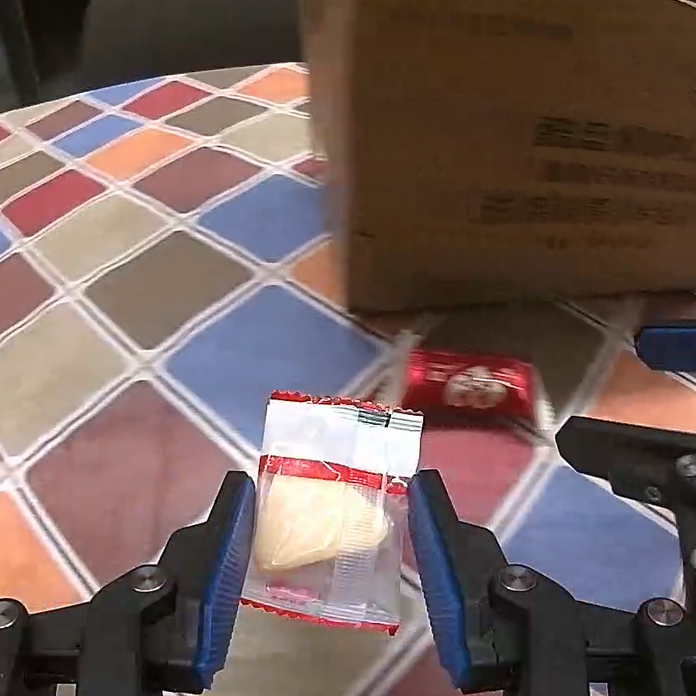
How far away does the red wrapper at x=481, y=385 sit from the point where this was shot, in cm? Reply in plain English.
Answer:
In this image, the depth of the red wrapper at x=481, y=385 is roughly 17.7 cm.
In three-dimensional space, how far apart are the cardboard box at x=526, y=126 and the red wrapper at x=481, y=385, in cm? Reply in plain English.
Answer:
The segment joining the cardboard box at x=526, y=126 and the red wrapper at x=481, y=385 has a length of 9.4 cm.
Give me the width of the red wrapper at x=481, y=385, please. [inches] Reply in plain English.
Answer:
The span of the red wrapper at x=481, y=385 from edge to edge is 0.9 in.
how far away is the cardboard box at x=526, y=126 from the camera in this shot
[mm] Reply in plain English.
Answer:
The cardboard box at x=526, y=126 has a depth from the camera of 151 mm.
